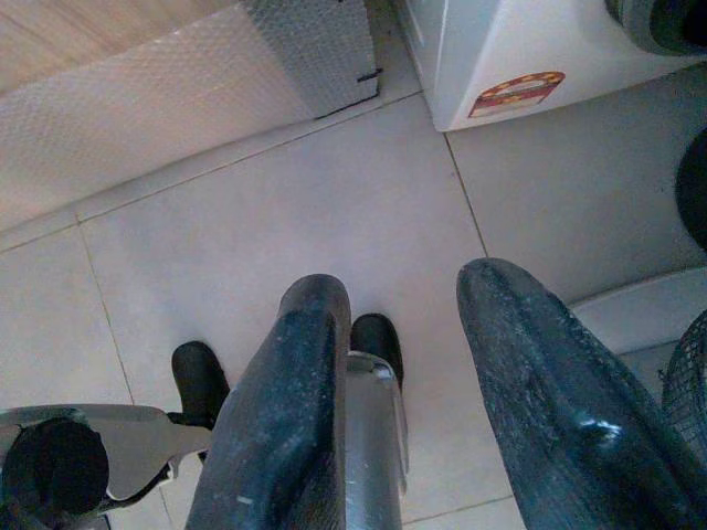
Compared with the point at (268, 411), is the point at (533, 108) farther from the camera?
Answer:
Yes.
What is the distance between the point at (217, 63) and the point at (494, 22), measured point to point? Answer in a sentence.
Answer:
Measured in 3D, the distance from the point at (217, 63) to the point at (494, 22) is 11.2 in.
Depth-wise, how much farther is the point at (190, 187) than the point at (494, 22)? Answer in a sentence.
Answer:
Measured from the camera, the point at (190, 187) sits behind the point at (494, 22) by 15.4 in.
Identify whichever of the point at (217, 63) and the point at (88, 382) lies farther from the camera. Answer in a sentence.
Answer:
Of the point at (217, 63) and the point at (88, 382), the one sitting further away is the point at (88, 382).
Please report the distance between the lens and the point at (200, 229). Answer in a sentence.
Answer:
The camera sees the point at (200, 229) at a depth of 26.5 in.
